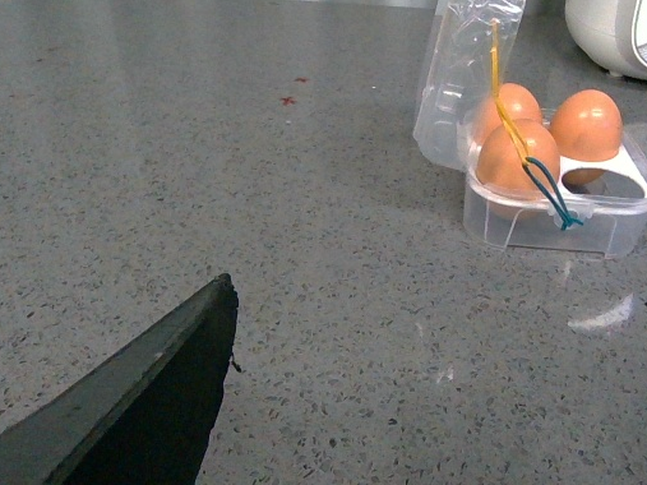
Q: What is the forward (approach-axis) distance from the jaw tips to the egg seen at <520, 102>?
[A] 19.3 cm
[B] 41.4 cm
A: A
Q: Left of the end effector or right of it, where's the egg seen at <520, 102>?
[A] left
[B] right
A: B
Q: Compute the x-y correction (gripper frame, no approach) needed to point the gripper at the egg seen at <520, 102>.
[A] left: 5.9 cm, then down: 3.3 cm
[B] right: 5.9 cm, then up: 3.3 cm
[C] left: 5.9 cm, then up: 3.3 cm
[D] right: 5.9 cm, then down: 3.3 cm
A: D
